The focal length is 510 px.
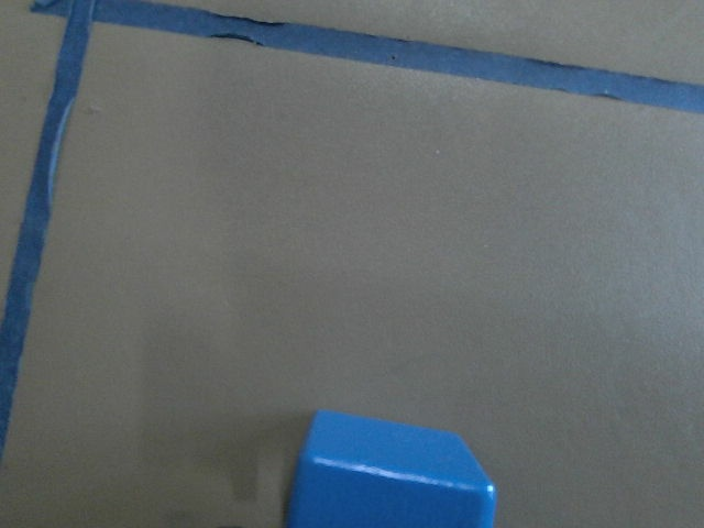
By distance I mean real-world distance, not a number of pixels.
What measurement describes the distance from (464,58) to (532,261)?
0.07 meters

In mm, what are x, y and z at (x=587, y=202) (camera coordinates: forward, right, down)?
(177, 82, -21)

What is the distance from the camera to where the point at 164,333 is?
0.18 m

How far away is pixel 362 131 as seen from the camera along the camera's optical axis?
179 millimetres

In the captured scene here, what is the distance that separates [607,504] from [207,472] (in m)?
0.14

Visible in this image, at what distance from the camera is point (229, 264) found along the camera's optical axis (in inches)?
6.98

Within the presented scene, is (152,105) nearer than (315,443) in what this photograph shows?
No

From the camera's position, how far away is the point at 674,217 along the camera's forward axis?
177mm

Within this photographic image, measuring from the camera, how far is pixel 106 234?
0.18m

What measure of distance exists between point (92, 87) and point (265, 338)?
109 millimetres

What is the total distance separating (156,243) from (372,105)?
9.0cm

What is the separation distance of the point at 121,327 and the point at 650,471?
188mm

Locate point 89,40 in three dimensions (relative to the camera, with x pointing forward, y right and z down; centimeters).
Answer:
(18.2, -9.5, -8.0)

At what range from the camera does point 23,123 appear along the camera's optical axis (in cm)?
18.0

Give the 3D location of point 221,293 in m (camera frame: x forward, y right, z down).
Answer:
(0.177, -0.046, 0.011)

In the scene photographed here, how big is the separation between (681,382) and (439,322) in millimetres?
85

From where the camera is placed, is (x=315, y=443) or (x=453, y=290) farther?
(x=453, y=290)

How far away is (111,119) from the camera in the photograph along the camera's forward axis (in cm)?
18.0

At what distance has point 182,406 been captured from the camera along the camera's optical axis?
6.87 inches

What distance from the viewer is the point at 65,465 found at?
0.570ft
